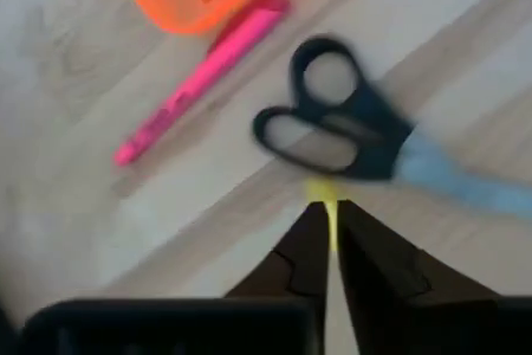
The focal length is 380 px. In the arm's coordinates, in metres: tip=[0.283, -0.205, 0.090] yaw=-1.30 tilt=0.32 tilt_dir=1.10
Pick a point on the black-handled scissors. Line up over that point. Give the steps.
Black-handled scissors: pixel (343, 136)
Where the gripper would land: (356, 157)
Error right in the picture ≈ -0.007 m
Error up in the picture ≈ 0.011 m
Picture right, in the arm's axes = (cos(yaw), sin(yaw)) = (cos(-1.30), sin(-1.30)) = (0.267, -0.964)
Picture up, in the arm's axes = (-sin(yaw), cos(yaw)) = (0.964, 0.267)
Move = error right * picture right + error up * picture up = -0.007 * (0.267, -0.964) + 0.011 * (0.964, 0.267) = (0.009, 0.010) m
Goal = tip + move = (0.283, -0.205) + (0.009, 0.010) = (0.292, -0.195) m
Length of the move = sqrt(0.009^2 + 0.010^2) = 0.013 m
Lined up before the move (within 0.02 m)? 0.013 < 0.02, so yes
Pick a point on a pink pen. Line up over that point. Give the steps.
Pink pen: pixel (201, 78)
Where the gripper would land: (356, 157)
Error right in the picture ≈ -0.091 m
Error up in the picture ≈ 0.043 m
Picture right, in the arm's axes = (cos(yaw), sin(yaw)) = (cos(-1.30), sin(-1.30)) = (0.267, -0.964)
Picture up, in the arm's axes = (-sin(yaw), cos(yaw)) = (0.964, 0.267)
Move = error right * picture right + error up * picture up = -0.091 * (0.267, -0.964) + 0.043 * (0.964, 0.267) = (0.017, 0.099) m
Goal = tip + move = (0.283, -0.205) + (0.017, 0.099) = (0.300, -0.106) m
Length of the move = sqrt(0.017^2 + 0.099^2) = 0.100 m
Lined up before the move (within 0.02 m)? 0.100 >= 0.02, so no
